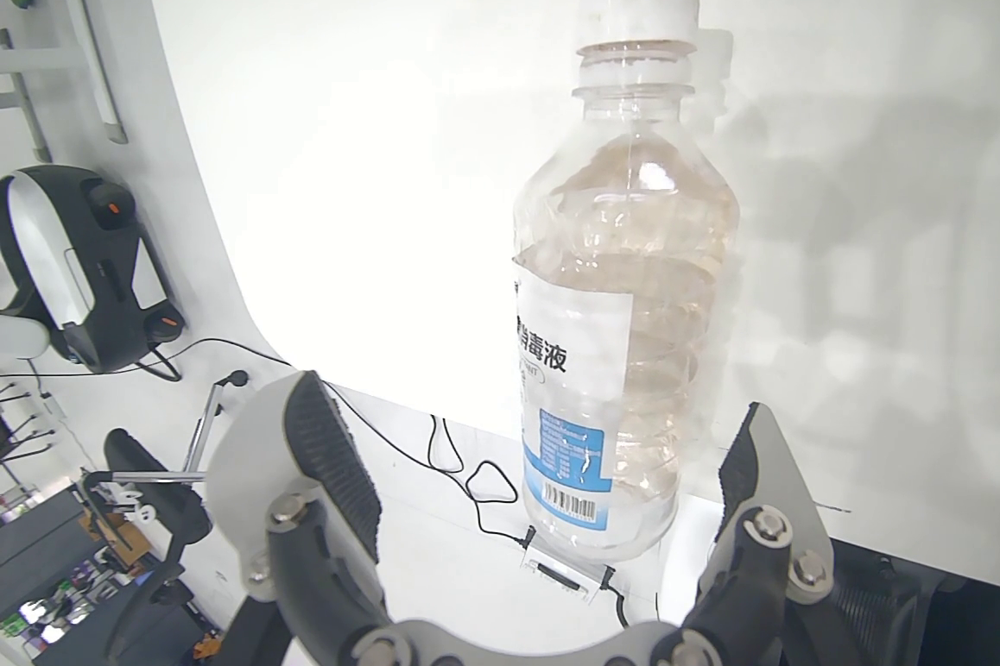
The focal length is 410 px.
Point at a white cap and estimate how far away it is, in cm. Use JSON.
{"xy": [635, 10], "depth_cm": 7.9}
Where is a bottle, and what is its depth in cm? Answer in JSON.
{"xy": [623, 229], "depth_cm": 9.6}
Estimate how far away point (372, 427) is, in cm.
132.5
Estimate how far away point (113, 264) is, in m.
1.255
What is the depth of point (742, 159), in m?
0.130
